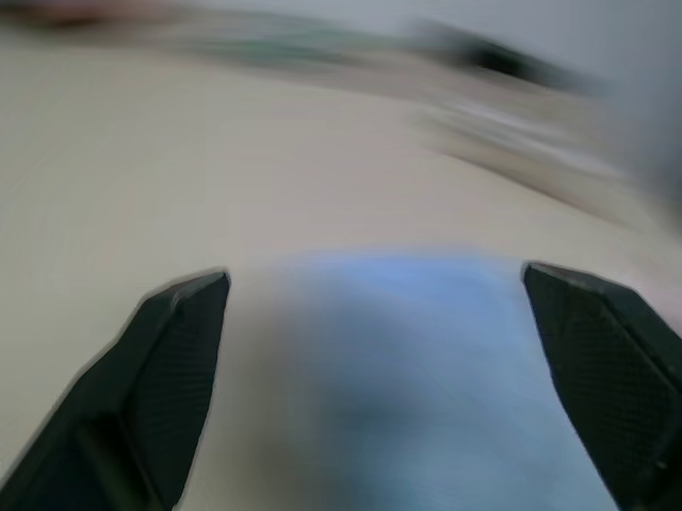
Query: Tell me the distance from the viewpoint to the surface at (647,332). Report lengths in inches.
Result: Estimated at 2.5 in.
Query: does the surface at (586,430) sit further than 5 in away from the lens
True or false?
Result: False
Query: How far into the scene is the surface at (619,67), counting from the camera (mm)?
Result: About 854 mm from the camera.
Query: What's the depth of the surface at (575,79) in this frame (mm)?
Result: It's 858 mm away.
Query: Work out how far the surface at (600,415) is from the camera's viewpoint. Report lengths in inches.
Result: Depth: 2.9 in.
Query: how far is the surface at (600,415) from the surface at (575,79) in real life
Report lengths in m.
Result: My estimate is 0.985 m.
